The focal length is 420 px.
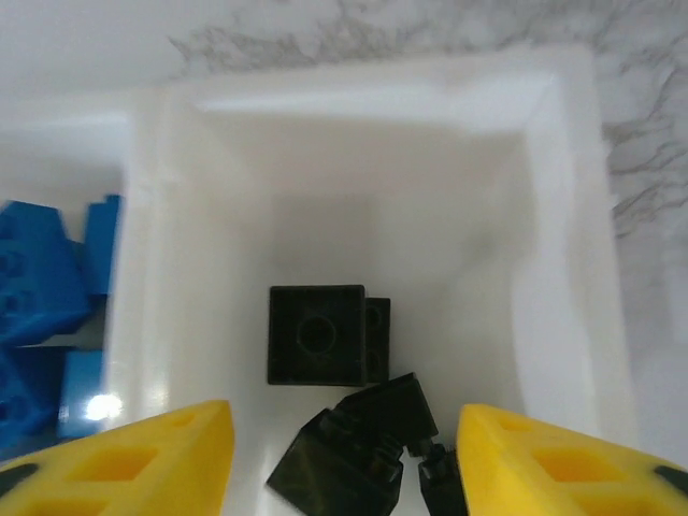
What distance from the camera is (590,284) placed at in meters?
0.101

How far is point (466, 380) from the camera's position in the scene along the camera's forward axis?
6.73 inches

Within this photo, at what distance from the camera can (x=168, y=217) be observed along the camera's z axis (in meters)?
0.116

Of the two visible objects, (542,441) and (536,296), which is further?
(536,296)

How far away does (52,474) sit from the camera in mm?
61

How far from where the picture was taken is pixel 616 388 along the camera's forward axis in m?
0.096

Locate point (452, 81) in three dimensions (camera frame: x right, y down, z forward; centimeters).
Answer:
(3.0, -4.9, 11.5)

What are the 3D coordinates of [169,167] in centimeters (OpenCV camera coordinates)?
(-4.9, -2.7, 11.9)

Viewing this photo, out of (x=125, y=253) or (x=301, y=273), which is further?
(x=301, y=273)

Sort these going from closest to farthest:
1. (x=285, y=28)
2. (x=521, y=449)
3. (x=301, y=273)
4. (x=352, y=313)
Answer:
(x=521, y=449)
(x=352, y=313)
(x=301, y=273)
(x=285, y=28)

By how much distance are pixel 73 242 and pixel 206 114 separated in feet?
0.322

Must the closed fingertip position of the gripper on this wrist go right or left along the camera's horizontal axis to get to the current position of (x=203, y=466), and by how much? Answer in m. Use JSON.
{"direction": "left", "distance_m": 0.026}

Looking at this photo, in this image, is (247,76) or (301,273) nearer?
(247,76)

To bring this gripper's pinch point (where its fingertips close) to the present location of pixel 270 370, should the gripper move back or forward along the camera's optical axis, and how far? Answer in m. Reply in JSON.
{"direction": "forward", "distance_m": 0.043}

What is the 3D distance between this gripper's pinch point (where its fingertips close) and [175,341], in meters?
0.052

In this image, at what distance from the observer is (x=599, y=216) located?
0.102m

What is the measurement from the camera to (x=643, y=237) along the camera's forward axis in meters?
0.173

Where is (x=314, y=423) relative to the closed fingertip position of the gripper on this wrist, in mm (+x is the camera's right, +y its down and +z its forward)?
(-10, 13, 35)

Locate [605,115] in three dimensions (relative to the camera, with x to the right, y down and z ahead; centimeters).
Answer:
(11.5, -6.4, 18.4)

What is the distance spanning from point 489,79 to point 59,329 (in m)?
0.179

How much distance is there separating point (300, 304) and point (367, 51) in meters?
0.138

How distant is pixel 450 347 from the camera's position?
174 mm

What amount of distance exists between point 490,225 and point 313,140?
89mm

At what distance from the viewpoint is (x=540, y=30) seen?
195mm

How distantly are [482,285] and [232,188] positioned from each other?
0.107 m

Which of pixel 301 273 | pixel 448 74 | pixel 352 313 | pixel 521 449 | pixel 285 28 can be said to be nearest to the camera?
pixel 521 449

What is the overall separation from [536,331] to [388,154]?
75 millimetres
